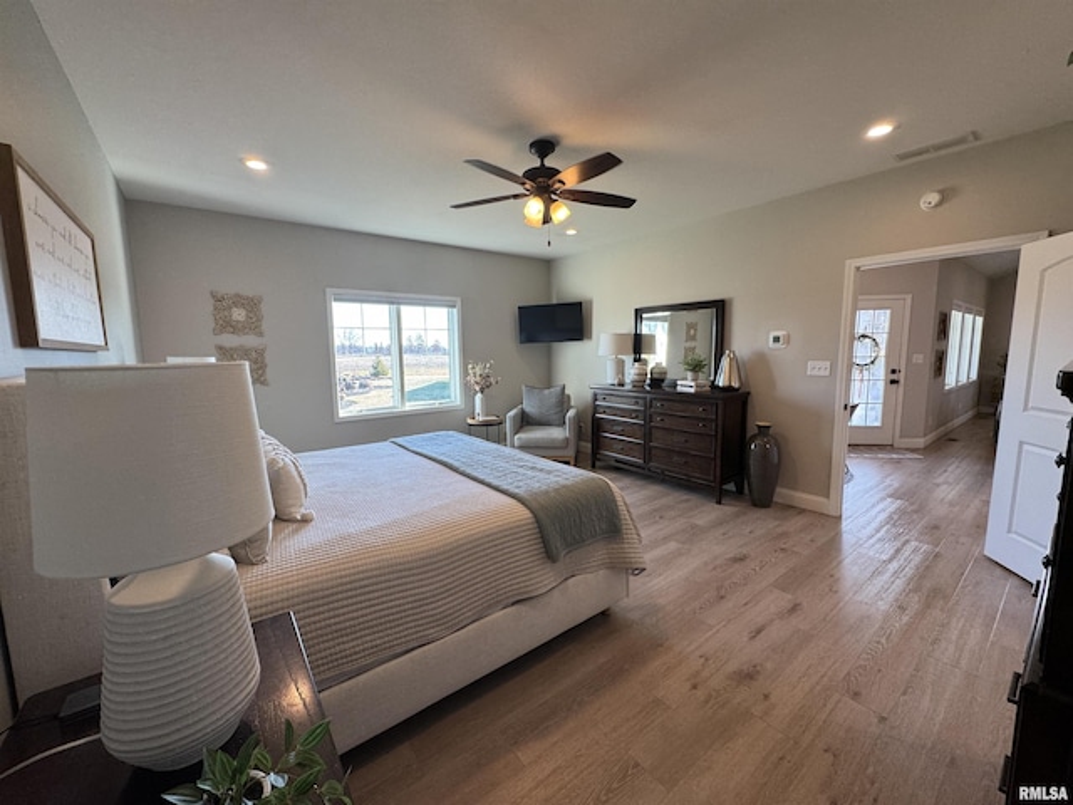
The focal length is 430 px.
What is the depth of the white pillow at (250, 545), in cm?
135.5
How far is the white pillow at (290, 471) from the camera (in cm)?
170.3
